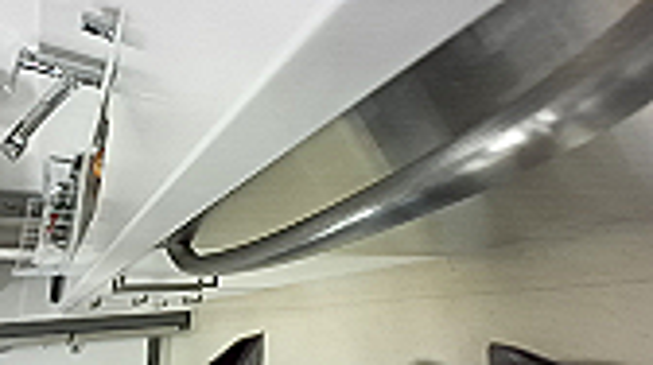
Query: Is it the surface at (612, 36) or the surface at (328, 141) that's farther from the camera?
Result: surface at (328, 141)
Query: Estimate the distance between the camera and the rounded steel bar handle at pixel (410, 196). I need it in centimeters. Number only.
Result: 17.5
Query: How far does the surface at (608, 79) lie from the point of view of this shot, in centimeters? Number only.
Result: 11.7
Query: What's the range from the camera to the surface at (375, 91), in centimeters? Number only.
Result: 15.0
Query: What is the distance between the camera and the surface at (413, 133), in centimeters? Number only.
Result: 18.4
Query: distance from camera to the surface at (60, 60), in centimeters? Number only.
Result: 85.9
